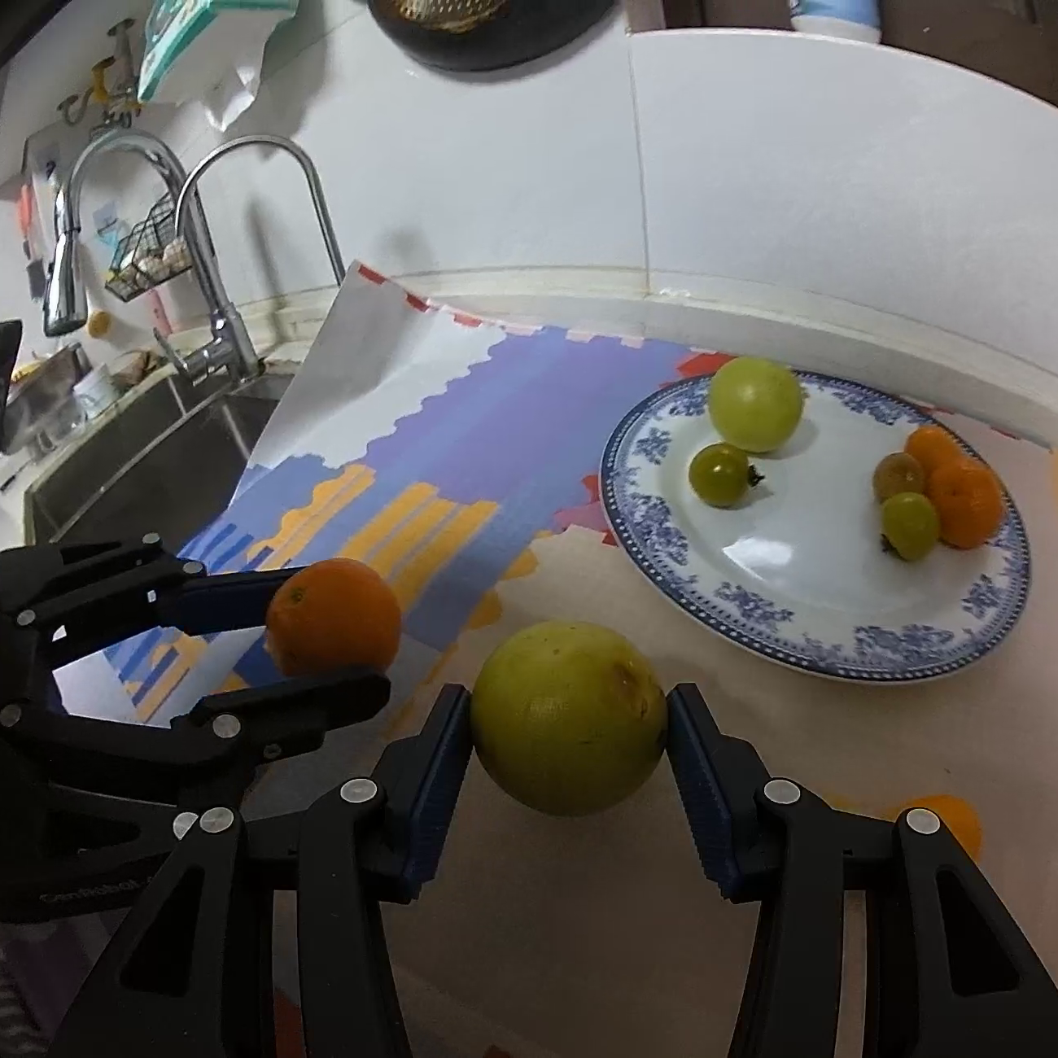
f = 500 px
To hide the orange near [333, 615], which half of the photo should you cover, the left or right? left
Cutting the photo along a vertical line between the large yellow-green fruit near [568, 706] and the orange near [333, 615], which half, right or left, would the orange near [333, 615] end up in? left
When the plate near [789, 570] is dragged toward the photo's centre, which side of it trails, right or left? right
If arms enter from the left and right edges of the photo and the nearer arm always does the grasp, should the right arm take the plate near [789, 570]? yes
